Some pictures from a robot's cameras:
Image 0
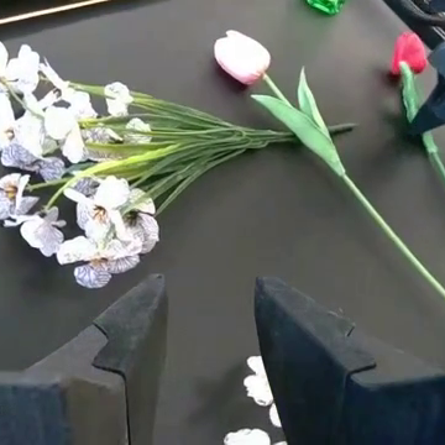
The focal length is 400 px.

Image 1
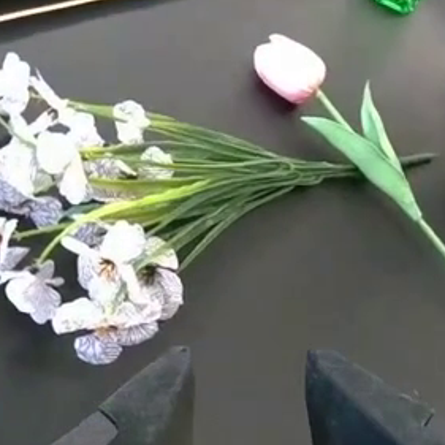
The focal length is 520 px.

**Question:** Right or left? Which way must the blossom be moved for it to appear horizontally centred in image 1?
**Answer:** Right

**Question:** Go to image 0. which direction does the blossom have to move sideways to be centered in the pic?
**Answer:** Right

